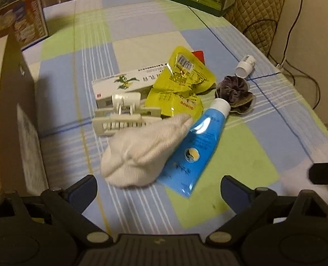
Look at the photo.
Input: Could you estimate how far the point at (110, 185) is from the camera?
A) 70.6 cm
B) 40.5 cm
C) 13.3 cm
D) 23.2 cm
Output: D)
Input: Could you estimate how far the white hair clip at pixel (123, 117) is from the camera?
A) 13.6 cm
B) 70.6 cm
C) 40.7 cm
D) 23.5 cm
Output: D)
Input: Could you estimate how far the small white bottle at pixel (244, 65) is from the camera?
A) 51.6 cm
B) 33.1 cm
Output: B)
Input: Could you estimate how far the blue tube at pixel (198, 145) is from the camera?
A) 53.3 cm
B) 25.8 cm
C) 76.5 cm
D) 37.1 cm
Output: B)
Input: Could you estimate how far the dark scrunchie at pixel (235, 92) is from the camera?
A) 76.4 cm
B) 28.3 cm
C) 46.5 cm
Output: B)
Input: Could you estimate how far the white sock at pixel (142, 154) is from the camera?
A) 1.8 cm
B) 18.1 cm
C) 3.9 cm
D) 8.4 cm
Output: B)
